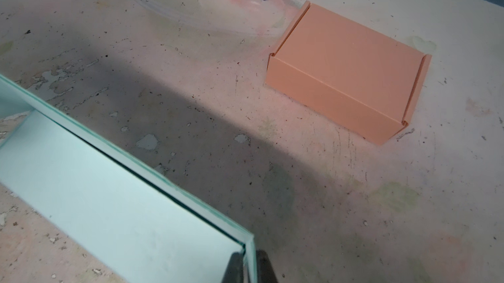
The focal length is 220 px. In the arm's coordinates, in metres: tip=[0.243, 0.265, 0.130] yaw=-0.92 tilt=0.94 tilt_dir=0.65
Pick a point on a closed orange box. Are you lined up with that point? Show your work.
Closed orange box: pixel (345, 72)
Where the gripper would land if it went straight down: (243, 259)
Gap right in the picture ≈ 0.109 m
Gap up in the picture ≈ 0.165 m
Picture right, in the arm's axes = (cos(yaw), sin(yaw)) = (cos(-0.92), sin(-0.92)) = (0.606, -0.796)
Picture up, in the arm's axes = (-sin(yaw), cos(yaw)) = (0.796, 0.606)
Move = gap right × picture right + gap up × picture up = 0.109 × (0.606, -0.796) + 0.165 × (0.796, 0.606) = (0.197, 0.013) m
Goal = tip + move = (0.243, 0.265) + (0.197, 0.013) = (0.440, 0.278) m
Length of the move = √(0.197² + 0.013²) = 0.197 m
Lined up (within 0.02 m)? 0.197 ≥ 0.02, so no
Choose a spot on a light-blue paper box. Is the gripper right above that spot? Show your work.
Light-blue paper box: pixel (115, 202)
Where the gripper would land if it went straight down: (243, 259)
Gap right in the picture ≈ -0.065 m
Gap up in the picture ≈ 0.025 m
Picture right, in the arm's axes = (cos(yaw), sin(yaw)) = (cos(-0.92), sin(-0.92)) = (0.606, -0.796)
Picture up, in the arm's axes = (-sin(yaw), cos(yaw)) = (0.796, 0.606)
Move = gap right × picture right + gap up × picture up = -0.065 × (0.606, -0.796) + 0.025 × (0.796, 0.606) = (-0.019, 0.067) m
Goal = tip + move = (0.243, 0.265) + (-0.019, 0.067) = (0.224, 0.332) m
Length of the move = √((-0.019)² + 0.067²) = 0.070 m
Lined up (within 0.02 m)? 0.070 ≥ 0.02, so no
